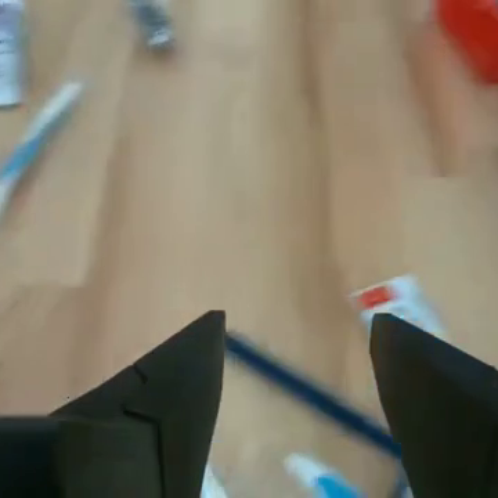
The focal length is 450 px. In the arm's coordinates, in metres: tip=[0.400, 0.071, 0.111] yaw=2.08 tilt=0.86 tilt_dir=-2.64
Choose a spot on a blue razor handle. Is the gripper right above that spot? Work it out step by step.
Blue razor handle: pixel (309, 394)
Spot straight below the gripper: (286, 414)
Error right in the image ≈ 0.011 m
Error up in the image ≈ 0.009 m
Image right, in the arm's axes = (cos(yaw), sin(yaw)) = (cos(2.08), sin(2.08)) = (-0.487, 0.873)
Image up, in the arm's axes = (-sin(yaw), cos(yaw)) = (-0.873, -0.487)
Move = error right × image right + error up × image up = 0.011 × (-0.487, 0.873) + 0.009 × (-0.873, -0.487) = (-0.013, 0.005) m
New position = tip + move = (0.400, 0.071) + (-0.013, 0.005) = (0.387, 0.076) m
Length of the move = √((-0.013)² + 0.005²) = 0.014 m
Lined up (within 0.02 m)? 0.014 < 0.02, so yes
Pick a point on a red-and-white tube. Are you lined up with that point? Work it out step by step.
Red-and-white tube: pixel (392, 299)
Spot straight below the gripper: (286, 414)
Error right in the image ≈ 0.057 m
Error up in the image ≈ 0.057 m
Image right, in the arm's axes = (cos(yaw), sin(yaw)) = (cos(2.08), sin(2.08)) = (-0.487, 0.873)
Image up, in the arm's axes = (-sin(yaw), cos(yaw)) = (-0.873, -0.487)
Move = error right × image right + error up × image up = 0.057 × (-0.487, 0.873) + 0.057 × (-0.873, -0.487) = (-0.078, 0.022) m
New position = tip + move = (0.400, 0.071) + (-0.078, 0.022) = (0.322, 0.093) m
Length of the move = √((-0.078)² + 0.022²) = 0.081 m
Lined up (within 0.02 m)? 0.081 ≥ 0.02, so no
